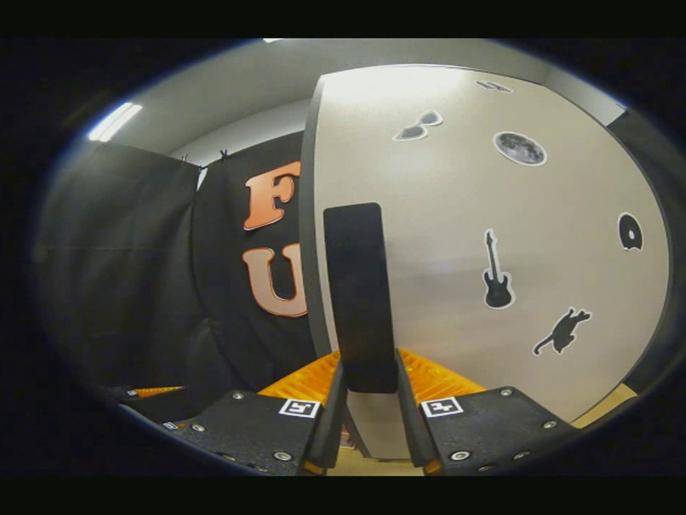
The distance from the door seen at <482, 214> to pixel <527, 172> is fifty-six millimetres.
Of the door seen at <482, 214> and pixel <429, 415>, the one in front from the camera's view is pixel <429, 415>.
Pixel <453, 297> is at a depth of one hundred twenty-eight millimetres.
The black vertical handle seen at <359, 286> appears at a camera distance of one hundred fifteen millimetres.
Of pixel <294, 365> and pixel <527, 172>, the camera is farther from pixel <294, 365>.
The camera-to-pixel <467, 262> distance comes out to one hundred twenty-seven millimetres.
